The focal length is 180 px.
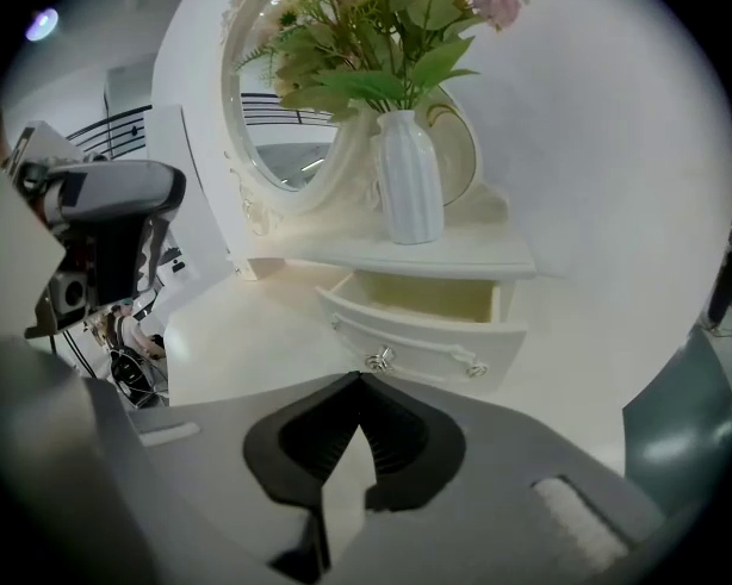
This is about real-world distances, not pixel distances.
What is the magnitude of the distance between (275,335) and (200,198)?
1221 mm

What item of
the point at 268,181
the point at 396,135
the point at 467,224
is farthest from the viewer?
the point at 268,181

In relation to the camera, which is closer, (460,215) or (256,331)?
(460,215)

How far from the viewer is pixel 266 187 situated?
413mm

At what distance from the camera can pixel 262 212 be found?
18.92 inches

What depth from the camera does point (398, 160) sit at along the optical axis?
127 millimetres

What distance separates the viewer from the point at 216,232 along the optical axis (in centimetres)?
95.4

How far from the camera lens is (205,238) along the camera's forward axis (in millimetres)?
916

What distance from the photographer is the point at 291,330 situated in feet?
0.88

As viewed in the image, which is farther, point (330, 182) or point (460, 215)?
point (330, 182)

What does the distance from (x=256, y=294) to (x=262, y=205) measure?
0.894 ft

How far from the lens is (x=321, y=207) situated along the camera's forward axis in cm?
35.0

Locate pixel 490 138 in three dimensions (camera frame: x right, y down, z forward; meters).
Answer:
(0.165, -0.199, 0.164)

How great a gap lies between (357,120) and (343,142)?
39 mm

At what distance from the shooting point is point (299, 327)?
270mm

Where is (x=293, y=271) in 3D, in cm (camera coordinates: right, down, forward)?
(-20.1, -5.9, 47.9)

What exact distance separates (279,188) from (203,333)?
405mm
